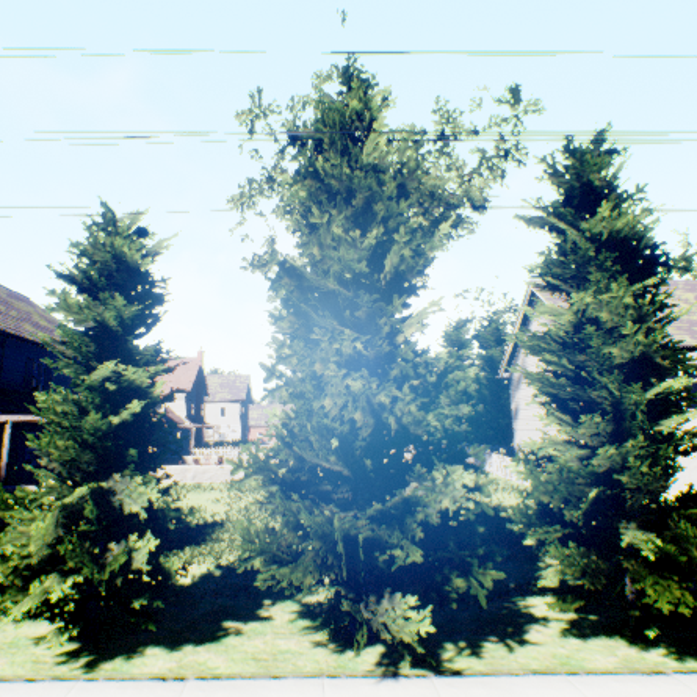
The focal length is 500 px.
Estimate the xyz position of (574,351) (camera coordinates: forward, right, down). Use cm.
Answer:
(1133, 489, 5)

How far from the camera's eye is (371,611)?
9.37 meters

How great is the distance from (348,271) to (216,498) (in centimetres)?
1473

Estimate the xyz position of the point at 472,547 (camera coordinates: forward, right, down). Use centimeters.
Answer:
(1013, 239, 389)

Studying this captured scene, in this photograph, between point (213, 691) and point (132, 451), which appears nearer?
point (213, 691)

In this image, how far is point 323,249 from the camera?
10.3 metres

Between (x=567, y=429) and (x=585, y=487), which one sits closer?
(x=585, y=487)

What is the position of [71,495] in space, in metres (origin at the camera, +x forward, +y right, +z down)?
(8.94, -5.10, 2.69)

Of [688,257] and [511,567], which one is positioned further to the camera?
[511,567]

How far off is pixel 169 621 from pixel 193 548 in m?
4.35

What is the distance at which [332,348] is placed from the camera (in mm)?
9706

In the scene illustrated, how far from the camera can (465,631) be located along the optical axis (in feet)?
35.2

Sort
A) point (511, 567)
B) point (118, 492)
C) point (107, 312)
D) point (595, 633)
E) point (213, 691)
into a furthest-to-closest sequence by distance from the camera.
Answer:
point (511, 567) > point (595, 633) > point (107, 312) > point (118, 492) > point (213, 691)

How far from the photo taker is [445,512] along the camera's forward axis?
968cm

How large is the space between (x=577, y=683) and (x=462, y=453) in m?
4.16

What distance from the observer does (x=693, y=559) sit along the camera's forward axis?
949cm

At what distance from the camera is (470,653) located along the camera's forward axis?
382 inches

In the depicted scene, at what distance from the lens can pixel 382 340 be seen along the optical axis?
32.8 ft

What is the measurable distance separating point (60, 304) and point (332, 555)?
6.97m

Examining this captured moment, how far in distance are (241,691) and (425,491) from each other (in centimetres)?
436

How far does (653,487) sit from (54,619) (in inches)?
449

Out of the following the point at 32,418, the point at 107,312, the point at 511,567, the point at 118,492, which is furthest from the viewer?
the point at 32,418

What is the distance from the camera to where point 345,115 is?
36.8 feet
